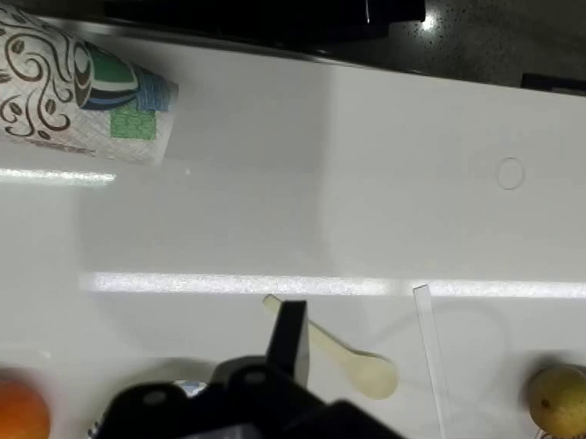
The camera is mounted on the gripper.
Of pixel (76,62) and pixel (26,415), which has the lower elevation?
pixel (26,415)
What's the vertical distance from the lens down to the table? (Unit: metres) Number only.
0.445
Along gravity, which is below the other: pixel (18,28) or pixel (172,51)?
pixel (172,51)
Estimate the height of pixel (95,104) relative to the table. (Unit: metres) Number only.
0.064
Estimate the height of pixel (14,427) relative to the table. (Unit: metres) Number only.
0.051
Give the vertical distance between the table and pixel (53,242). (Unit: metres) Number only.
0.000
